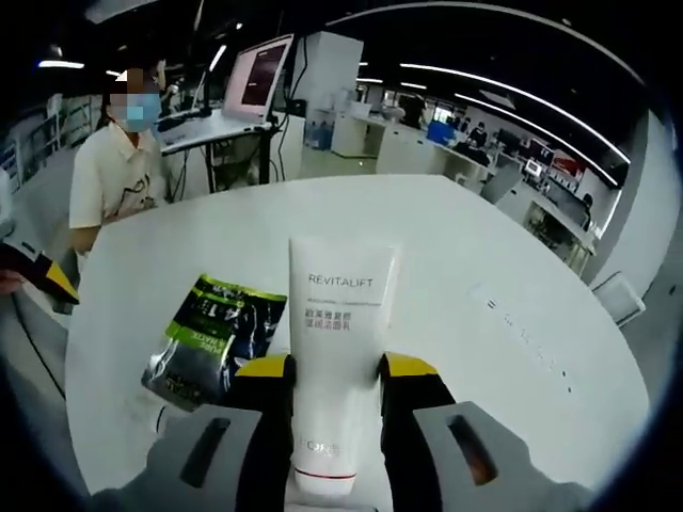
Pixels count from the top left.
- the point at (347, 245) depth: 97 millimetres.
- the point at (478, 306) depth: 289 millimetres.
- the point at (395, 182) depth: 649 millimetres.
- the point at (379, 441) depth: 145 millimetres.
